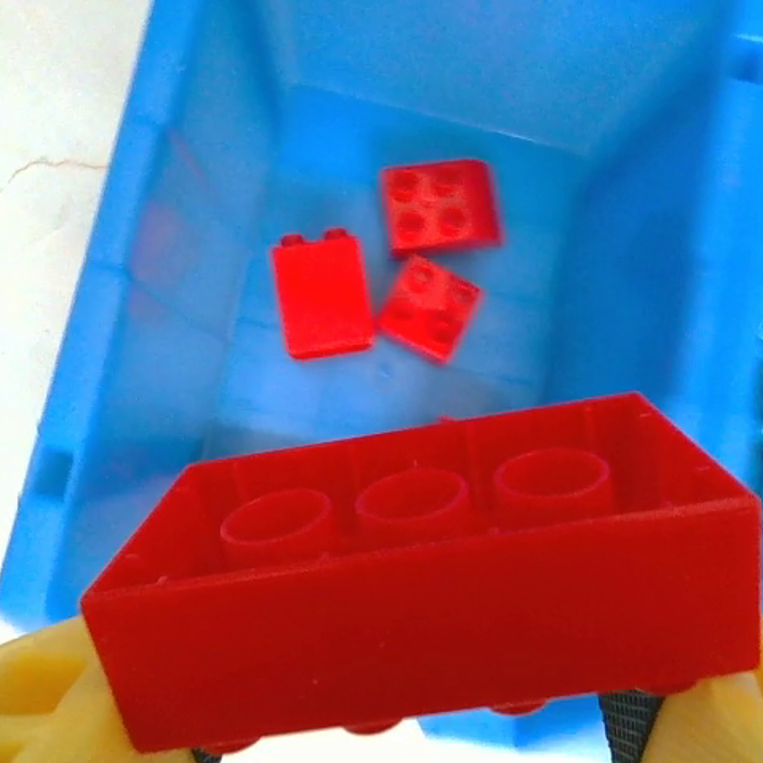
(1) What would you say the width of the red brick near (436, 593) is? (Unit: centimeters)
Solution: Approximately 3.3cm.
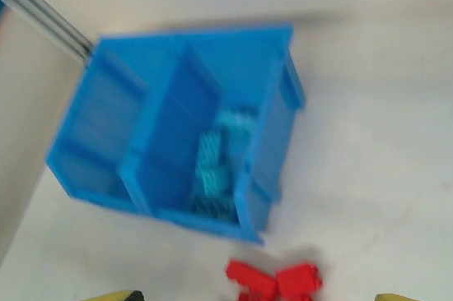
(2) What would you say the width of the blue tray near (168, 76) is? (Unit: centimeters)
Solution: Approximately 30.9cm.
